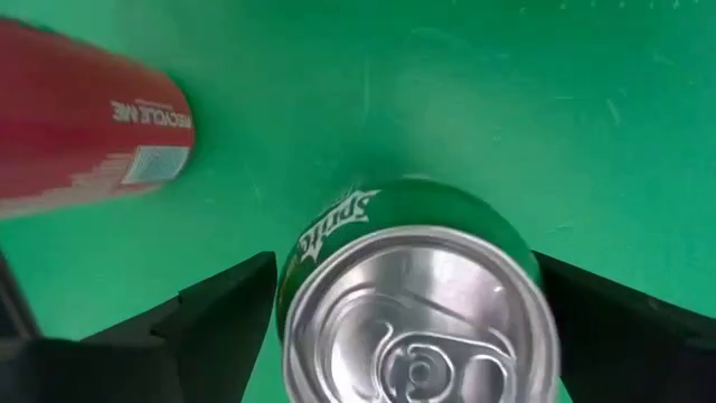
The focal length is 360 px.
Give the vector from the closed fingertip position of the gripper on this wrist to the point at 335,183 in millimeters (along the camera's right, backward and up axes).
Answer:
(-23, -72, 29)

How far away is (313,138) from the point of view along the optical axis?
179 millimetres

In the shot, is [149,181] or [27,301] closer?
[149,181]

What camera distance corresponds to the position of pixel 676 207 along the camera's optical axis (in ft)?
0.57

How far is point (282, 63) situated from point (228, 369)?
143 millimetres

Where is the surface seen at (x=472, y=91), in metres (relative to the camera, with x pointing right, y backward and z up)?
(0.054, -0.172, 0.054)

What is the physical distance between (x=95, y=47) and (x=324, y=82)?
9.3cm

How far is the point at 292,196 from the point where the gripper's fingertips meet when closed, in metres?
0.09

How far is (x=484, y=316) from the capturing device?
0.245 ft

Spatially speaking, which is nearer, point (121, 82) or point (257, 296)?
point (257, 296)

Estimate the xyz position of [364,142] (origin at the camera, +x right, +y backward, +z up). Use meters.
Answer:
(0.002, -0.178, 0.030)

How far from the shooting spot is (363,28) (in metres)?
0.17

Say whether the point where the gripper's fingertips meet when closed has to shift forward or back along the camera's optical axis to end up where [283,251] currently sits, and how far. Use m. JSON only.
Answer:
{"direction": "forward", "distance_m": 0.077}

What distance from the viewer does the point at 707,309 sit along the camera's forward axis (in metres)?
0.18

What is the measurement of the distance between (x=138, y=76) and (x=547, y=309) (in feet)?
0.54

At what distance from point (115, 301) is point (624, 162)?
0.902ft

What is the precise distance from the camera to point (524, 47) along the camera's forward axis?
167mm

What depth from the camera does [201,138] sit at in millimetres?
183

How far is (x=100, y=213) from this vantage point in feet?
0.63

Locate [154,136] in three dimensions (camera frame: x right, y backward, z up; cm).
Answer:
(-8.4, -14.7, 2.8)

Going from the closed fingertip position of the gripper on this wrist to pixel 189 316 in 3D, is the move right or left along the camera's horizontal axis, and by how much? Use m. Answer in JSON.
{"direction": "left", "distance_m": 0.041}

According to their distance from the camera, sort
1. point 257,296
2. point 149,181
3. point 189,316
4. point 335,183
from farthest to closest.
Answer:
point 335,183, point 149,181, point 257,296, point 189,316

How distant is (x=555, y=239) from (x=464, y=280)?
0.422 ft

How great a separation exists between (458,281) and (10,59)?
125 mm

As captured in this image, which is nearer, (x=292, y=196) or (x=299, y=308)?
(x=299, y=308)

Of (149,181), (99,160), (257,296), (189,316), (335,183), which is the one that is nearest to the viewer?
(189,316)

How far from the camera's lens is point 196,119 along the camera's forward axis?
7.14 inches
